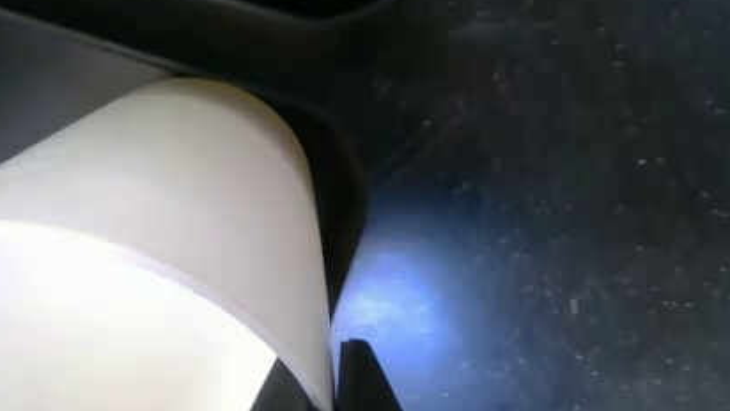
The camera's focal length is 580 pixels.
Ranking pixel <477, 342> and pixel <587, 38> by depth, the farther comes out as pixel <477, 342>.
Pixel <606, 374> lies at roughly 179 millimetres from the camera.
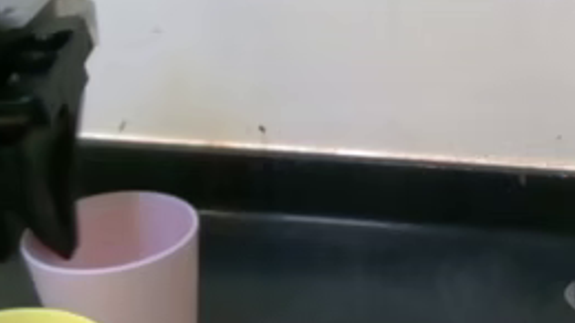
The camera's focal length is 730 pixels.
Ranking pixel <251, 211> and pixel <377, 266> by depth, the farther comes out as pixel <251, 211>.
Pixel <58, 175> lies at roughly 295 millimetres from the camera.
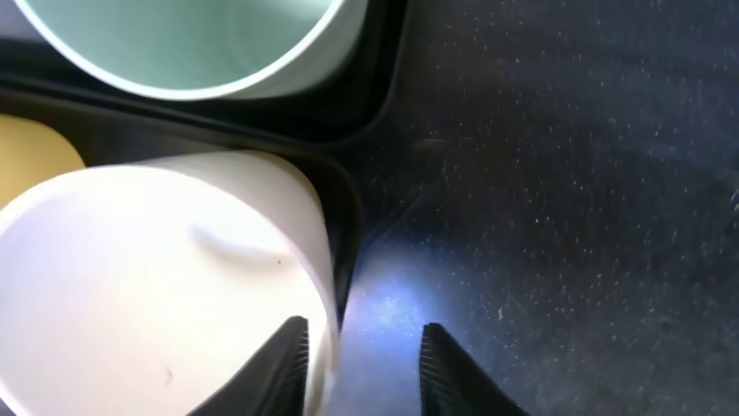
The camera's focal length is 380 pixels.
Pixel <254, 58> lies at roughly 160 millimetres from the camera.
